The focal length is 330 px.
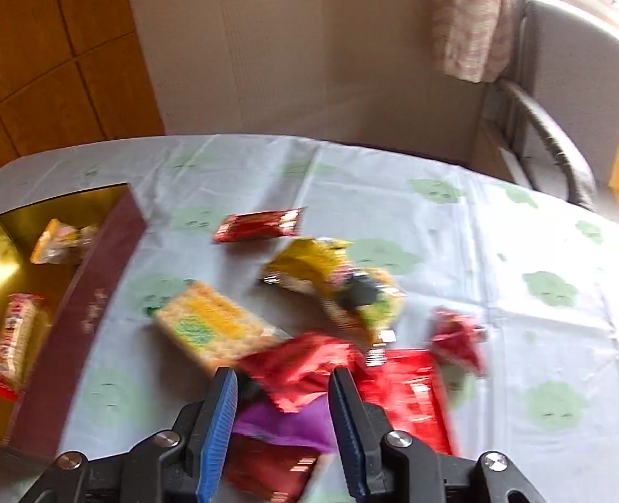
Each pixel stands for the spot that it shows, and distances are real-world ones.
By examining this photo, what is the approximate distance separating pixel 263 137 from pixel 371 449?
44.3 cm

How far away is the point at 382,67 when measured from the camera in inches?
42.14

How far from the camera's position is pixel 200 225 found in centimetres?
32.0

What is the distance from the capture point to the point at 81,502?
0.040 m

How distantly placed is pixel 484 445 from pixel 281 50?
132.3cm

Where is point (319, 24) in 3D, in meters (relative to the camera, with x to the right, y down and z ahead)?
(0.055, -0.833, 1.005)

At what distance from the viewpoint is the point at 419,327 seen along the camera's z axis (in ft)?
0.781

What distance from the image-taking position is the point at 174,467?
6.0 centimetres

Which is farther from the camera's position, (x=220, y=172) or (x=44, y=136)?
(x=44, y=136)

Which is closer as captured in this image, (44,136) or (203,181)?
(203,181)

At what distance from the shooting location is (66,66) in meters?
0.794

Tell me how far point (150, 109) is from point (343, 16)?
958mm

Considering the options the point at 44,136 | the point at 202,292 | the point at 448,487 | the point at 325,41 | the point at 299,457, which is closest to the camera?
the point at 448,487

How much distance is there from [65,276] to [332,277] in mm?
281

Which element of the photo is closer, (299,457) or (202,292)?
(299,457)

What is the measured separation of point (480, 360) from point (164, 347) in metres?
0.229

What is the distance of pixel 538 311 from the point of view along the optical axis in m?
0.246

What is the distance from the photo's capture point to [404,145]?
1.279m

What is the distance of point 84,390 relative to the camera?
0.195 m

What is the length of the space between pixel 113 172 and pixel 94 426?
37.8cm

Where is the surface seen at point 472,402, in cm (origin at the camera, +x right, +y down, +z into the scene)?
(11.7, 10.1, 19.5)

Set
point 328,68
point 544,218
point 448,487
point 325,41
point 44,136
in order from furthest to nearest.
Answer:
point 328,68 → point 325,41 → point 44,136 → point 544,218 → point 448,487

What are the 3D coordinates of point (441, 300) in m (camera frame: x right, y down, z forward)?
(0.110, 0.038, 0.255)
